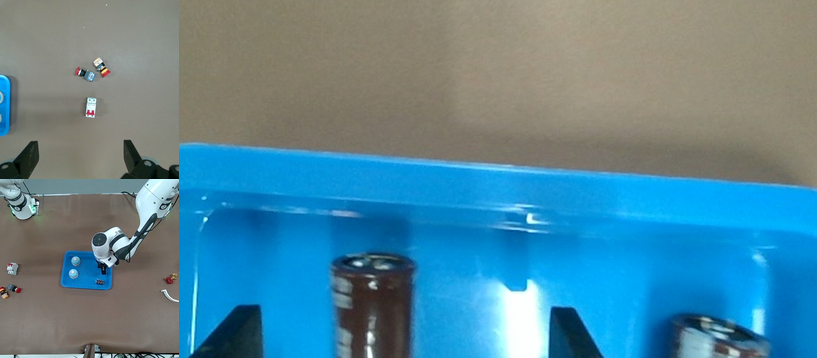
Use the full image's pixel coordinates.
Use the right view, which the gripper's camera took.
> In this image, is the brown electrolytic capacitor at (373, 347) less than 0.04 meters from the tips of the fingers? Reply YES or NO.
YES
